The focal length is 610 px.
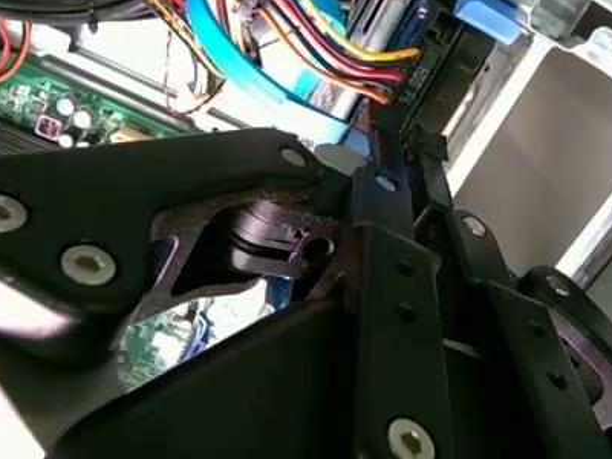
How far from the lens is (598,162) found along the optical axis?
19.8 centimetres

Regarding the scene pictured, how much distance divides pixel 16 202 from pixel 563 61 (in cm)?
25.1

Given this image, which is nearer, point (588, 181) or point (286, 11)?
point (286, 11)

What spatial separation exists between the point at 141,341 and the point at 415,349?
13.22 inches

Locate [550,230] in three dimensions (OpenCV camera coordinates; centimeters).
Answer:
(9.2, 0.0, 22.2)

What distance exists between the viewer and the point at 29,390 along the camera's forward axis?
0.069m

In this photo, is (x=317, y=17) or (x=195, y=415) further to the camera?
(x=317, y=17)

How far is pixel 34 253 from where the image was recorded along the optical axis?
7.1cm

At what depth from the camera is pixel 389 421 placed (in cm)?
6.7

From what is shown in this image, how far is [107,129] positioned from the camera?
319 mm

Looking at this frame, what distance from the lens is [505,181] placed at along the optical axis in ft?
0.918

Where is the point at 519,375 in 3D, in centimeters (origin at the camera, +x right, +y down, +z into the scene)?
(3.0, 2.0, 8.3)

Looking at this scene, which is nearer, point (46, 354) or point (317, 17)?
point (46, 354)

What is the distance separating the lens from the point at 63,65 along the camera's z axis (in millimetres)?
312

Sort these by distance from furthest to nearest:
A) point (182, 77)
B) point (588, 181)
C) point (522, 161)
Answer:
1. point (182, 77)
2. point (522, 161)
3. point (588, 181)

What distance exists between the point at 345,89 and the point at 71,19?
13.6cm

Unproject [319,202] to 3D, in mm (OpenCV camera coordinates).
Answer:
(3, -5, 114)

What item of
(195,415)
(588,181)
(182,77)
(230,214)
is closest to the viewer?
(195,415)

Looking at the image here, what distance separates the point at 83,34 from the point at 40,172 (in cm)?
25.4

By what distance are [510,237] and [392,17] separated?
0.419 feet

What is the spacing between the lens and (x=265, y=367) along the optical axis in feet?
0.250

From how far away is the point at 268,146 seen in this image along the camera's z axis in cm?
10.9

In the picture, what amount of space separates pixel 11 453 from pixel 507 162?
0.259m
